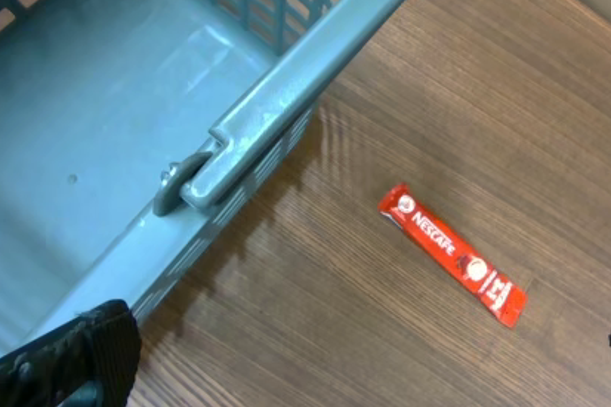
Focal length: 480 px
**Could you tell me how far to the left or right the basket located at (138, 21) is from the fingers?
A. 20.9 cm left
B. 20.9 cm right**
A

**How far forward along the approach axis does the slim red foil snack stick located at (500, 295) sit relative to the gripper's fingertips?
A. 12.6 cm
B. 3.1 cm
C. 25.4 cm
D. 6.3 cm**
C

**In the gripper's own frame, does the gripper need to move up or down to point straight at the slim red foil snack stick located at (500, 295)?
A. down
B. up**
A

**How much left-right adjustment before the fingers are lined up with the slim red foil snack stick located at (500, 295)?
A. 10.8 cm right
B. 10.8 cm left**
A

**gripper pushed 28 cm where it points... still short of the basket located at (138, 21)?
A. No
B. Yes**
B

